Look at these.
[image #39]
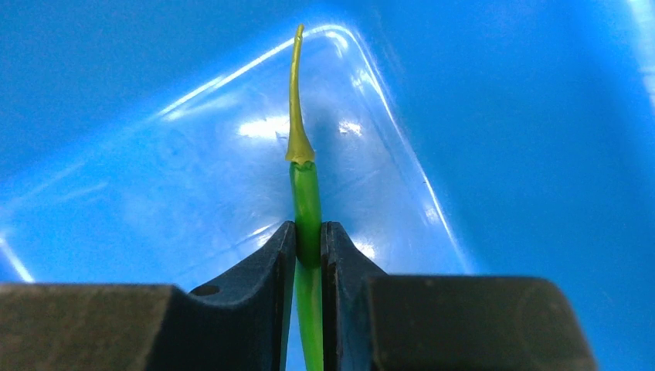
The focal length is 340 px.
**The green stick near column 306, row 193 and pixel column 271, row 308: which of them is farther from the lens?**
green stick near column 306, row 193

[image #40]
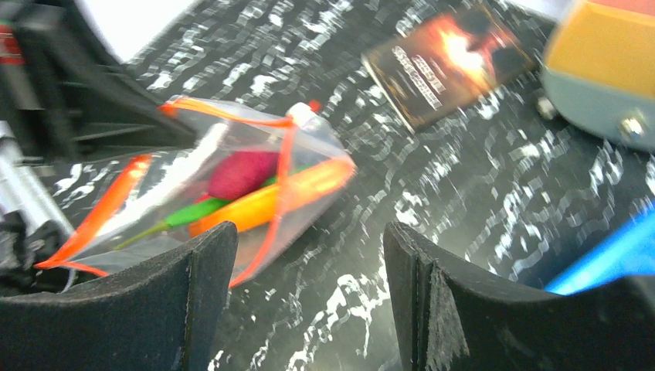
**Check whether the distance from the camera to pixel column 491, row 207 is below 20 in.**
Yes

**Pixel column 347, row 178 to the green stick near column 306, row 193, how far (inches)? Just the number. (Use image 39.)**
2.6

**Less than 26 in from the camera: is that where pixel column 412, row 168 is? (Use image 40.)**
Yes

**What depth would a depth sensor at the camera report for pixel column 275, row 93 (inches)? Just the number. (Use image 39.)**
7.3

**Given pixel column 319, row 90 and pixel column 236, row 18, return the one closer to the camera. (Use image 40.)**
pixel column 319, row 90

